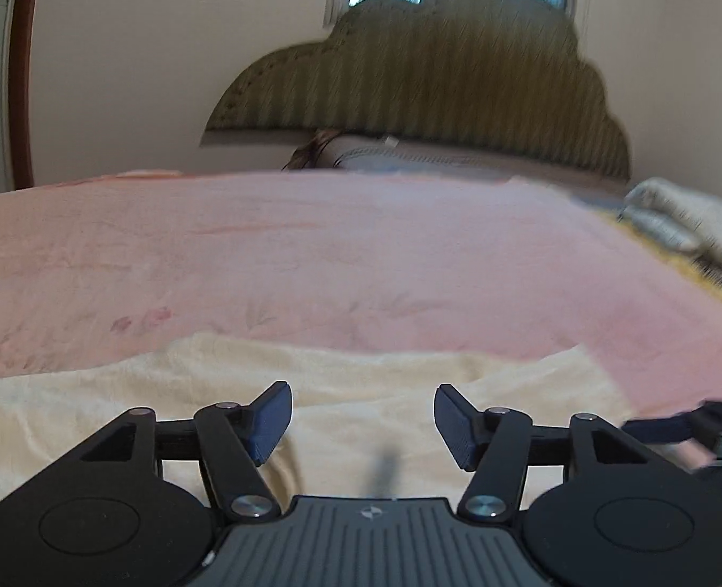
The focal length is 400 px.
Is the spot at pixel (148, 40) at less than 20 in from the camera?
Nope

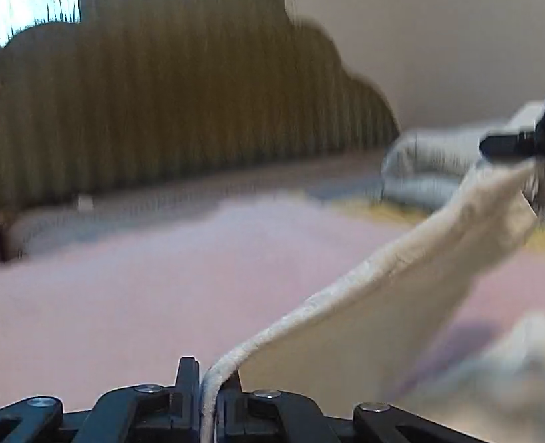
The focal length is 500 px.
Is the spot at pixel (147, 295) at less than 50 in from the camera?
Yep

